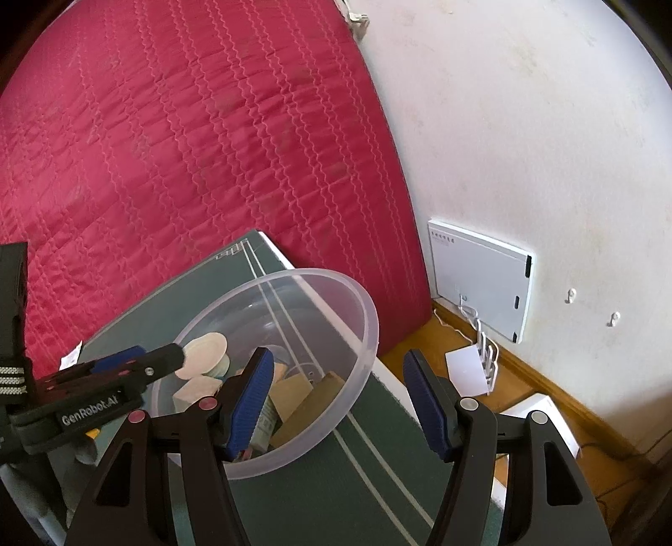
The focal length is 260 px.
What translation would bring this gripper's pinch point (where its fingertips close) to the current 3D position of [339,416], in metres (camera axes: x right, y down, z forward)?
(0.000, 0.036, 0.001)

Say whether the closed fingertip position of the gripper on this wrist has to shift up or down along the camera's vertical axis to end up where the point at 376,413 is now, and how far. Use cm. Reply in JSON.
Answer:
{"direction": "down", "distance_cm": 5.1}

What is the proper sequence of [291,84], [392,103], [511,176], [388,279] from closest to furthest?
[511,176] → [291,84] → [392,103] → [388,279]

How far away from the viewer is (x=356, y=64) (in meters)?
0.580

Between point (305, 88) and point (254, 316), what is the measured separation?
24.89 inches

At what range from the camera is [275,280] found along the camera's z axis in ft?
0.968

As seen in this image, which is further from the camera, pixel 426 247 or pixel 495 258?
pixel 426 247

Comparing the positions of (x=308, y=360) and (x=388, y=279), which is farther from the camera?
(x=388, y=279)

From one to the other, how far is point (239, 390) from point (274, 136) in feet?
2.198

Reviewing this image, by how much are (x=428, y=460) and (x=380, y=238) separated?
764 mm

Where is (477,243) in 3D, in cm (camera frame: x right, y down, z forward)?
(40.7, -11.9, 66.9)

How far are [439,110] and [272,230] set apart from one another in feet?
1.840

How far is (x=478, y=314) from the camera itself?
81.6 cm

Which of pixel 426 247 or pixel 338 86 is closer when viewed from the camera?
pixel 338 86

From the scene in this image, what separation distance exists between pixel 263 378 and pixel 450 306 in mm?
1000

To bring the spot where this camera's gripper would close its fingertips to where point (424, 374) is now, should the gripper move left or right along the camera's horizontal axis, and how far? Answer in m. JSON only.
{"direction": "right", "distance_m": 0.032}

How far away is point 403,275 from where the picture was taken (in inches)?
37.08

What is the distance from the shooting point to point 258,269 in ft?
1.354

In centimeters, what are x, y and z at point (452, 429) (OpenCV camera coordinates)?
(3.5, 4.4, 6.4)

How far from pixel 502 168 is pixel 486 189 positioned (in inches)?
3.37

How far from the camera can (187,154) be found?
0.505 metres

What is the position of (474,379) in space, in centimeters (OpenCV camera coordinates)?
(49.9, 34.5, 79.9)

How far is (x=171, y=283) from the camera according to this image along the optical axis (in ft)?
1.760

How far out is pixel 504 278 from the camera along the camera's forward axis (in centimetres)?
62.7

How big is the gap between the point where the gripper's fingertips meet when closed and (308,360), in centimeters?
9.6

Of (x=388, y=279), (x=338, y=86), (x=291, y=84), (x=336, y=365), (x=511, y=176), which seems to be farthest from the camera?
(x=388, y=279)

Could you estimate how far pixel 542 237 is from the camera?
0.462 meters
